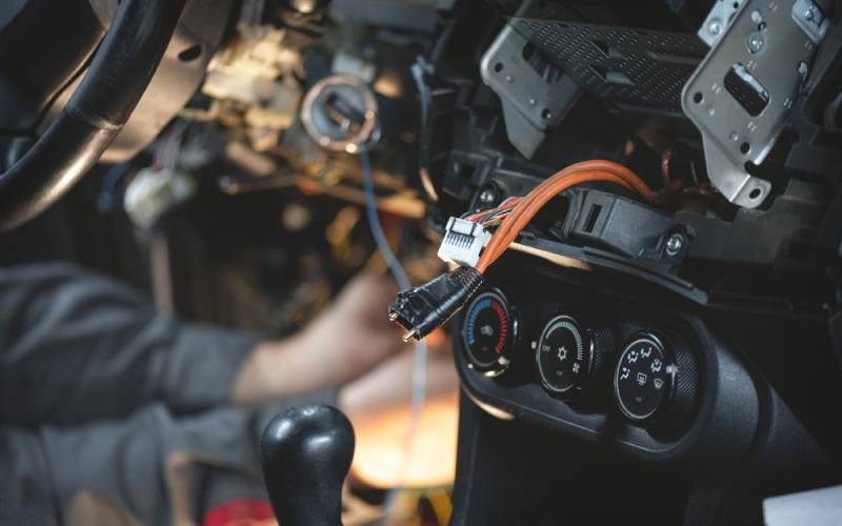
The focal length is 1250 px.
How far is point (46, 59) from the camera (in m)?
0.816
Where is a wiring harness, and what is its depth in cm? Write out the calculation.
Position in the image: (508, 227)
Edges: (393, 320), (614, 162)
Size in pixels = sqrt((614 - 393)^2 + (320 - 162)^2) = 272 px
Physical size ≈ 15.7 cm
Distance from the camera = focal length * physical size / size in pixels = 1250 * 15.7 / 272 = 72.2 cm
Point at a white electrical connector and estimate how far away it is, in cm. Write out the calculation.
Position in the image: (463, 242)
Edges: (442, 259), (483, 226)
Size in pixels = sqrt((483 - 442)^2 + (259 - 226)^2) = 53 px
Physical size ≈ 3.1 cm
Distance from the camera = focal length * physical size / size in pixels = 1250 * 3.1 / 53 = 73.1 cm
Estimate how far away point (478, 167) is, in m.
0.879
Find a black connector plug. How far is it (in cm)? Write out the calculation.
Position in the image: (434, 302)
Edges: (399, 323), (480, 272)
Size in pixels = sqrt((480 - 399)^2 + (323 - 272)^2) = 96 px
Physical size ≈ 5.3 cm
Distance from the camera = focal length * physical size / size in pixels = 1250 * 5.3 / 96 = 69.0 cm
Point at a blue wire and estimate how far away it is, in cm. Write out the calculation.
Position in the image: (403, 284)
Edges: (362, 148), (387, 508)
Size in pixels = sqrt((387 - 362)^2 + (508 - 148)^2) = 361 px
Physical size ≈ 39.5 cm
Distance from the camera = focal length * physical size / size in pixels = 1250 * 39.5 / 361 = 136.8 cm
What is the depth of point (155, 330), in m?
1.733
